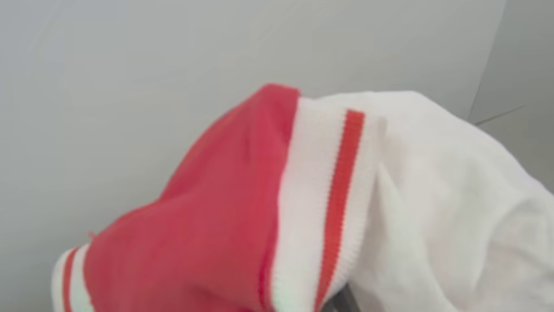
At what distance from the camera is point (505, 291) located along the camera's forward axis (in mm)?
97

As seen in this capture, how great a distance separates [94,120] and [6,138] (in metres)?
0.09

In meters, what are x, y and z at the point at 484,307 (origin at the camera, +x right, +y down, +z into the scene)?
(0.045, 0.033, 0.096)

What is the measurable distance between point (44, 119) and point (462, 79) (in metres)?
0.62

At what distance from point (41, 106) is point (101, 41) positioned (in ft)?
0.30

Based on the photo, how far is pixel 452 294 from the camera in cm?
9.5

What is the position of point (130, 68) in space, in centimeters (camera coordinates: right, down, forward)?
(-15.1, -8.9, 52.2)

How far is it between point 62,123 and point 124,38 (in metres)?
0.11

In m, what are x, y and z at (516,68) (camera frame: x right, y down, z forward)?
(0.476, -0.175, 0.936)

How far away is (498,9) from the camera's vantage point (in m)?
0.72

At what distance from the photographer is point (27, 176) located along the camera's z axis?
0.53 metres

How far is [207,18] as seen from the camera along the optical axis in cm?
53.2

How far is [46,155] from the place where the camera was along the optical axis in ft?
1.74

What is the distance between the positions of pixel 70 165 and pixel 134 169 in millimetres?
72

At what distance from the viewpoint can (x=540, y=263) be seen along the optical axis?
98 millimetres

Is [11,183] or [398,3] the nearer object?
[11,183]

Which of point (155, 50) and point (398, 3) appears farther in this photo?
point (398, 3)

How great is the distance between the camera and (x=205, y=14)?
52.9 cm

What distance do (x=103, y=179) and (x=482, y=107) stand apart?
2.466ft

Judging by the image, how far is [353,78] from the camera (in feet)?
2.23
